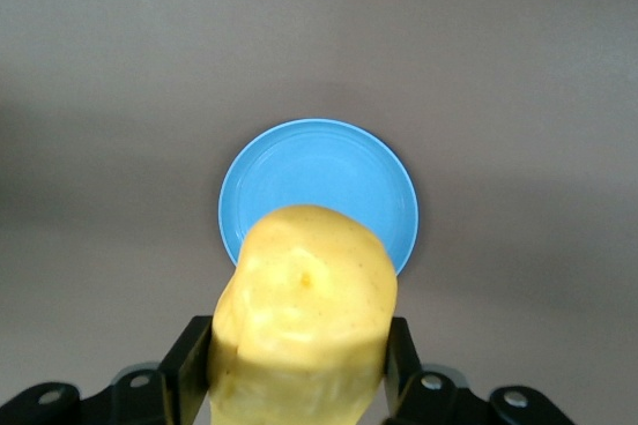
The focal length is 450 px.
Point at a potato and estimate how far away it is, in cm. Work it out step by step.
Position in the image: (306, 304)
Endpoints: (214, 318), (384, 349)
Span in pixels = √((384 − 214)² + (349 − 318)²) = 173 px
Actual span ≈ 5.4 cm
Depth = focal length × actual span ÷ span in pixels = 450 × 5.4 ÷ 173 = 14.0 cm
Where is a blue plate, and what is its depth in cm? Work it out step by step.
Position in the image: (317, 162)
Endpoints: (222, 187), (416, 199)
Span in pixels = √((416 − 222)² + (199 − 187)²) = 194 px
Actual span ≈ 19.2 cm
Depth = focal length × actual span ÷ span in pixels = 450 × 19.2 ÷ 194 = 44.5 cm
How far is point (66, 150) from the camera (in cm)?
47.5
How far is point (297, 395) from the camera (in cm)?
12.5
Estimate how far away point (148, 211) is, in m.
0.481
